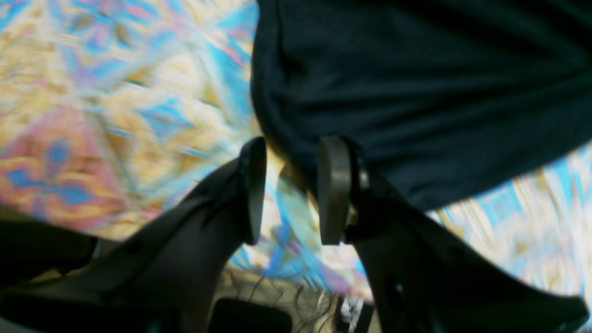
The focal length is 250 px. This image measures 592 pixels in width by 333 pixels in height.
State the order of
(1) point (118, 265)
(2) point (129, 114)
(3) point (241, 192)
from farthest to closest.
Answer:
(2) point (129, 114) → (3) point (241, 192) → (1) point (118, 265)

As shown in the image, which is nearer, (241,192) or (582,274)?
(241,192)

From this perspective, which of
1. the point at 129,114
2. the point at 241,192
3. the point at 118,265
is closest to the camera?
the point at 118,265

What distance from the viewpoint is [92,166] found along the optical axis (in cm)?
17.3

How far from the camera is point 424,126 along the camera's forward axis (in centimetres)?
17.8

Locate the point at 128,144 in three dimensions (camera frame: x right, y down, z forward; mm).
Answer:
(-120, -17, 174)

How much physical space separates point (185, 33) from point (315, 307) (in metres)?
0.951

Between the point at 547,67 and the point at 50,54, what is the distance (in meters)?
0.361

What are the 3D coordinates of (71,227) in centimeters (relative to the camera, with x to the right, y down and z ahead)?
(-15.8, 4.1, 17.1)

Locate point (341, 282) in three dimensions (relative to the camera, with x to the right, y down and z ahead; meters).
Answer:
(0.028, 0.080, 0.176)

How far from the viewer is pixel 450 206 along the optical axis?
18.1cm

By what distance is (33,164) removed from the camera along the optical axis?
0.174 m

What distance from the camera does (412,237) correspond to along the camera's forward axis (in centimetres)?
6.4

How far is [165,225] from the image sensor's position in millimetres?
65

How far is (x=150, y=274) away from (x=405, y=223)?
63 millimetres

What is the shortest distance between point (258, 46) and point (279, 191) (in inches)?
4.04

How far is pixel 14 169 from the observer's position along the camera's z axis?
0.570 ft

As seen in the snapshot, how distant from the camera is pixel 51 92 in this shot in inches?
6.96

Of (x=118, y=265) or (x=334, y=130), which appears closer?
(x=118, y=265)

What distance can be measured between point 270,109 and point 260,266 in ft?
0.360

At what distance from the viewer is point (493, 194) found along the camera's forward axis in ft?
0.593

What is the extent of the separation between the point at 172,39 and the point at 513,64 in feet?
0.807

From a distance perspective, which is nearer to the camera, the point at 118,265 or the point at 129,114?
the point at 118,265
